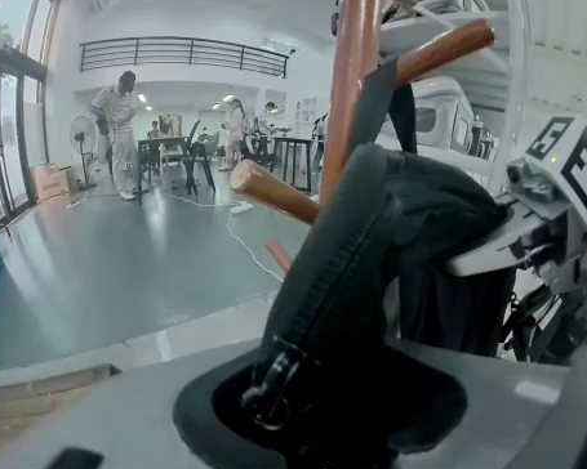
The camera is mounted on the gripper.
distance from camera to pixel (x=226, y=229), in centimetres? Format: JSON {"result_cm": 156.5}
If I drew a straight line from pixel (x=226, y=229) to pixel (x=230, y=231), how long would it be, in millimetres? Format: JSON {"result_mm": 38}
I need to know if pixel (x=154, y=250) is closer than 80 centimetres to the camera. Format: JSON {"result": false}
